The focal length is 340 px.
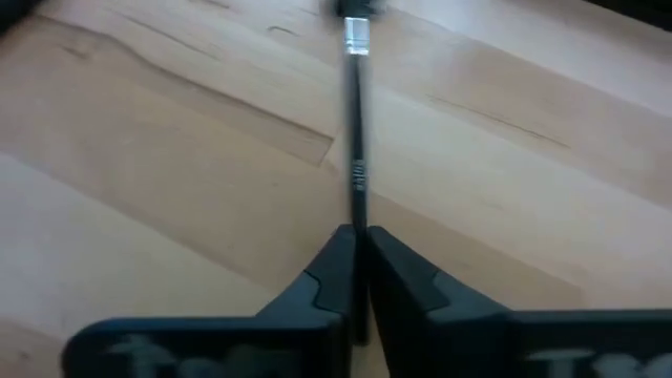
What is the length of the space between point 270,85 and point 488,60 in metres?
0.085

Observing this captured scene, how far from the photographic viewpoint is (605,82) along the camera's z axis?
0.134 m

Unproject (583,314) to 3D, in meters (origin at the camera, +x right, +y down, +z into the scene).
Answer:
(0.026, 0.014, 0.036)

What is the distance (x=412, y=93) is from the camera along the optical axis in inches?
4.91

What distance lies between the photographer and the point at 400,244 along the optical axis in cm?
9.1

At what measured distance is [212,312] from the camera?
94 millimetres

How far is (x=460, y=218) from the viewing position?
0.358 ft

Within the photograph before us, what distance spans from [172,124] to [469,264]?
0.105 meters

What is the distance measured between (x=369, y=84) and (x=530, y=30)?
0.076 metres

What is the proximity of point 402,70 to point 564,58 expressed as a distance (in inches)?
2.70

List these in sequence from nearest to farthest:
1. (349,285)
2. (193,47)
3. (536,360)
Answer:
(536,360), (349,285), (193,47)

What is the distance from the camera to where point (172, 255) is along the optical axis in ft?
0.323

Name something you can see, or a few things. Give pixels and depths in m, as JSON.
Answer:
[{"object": "silvery ferrule", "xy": [357, 38], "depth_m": 0.130}]

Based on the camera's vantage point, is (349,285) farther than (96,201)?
No

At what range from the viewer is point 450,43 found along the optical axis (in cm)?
13.5

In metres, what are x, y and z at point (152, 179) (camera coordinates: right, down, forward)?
(-0.056, -0.002, 0.106)

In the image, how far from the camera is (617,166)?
0.121 meters

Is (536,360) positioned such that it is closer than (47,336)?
Yes
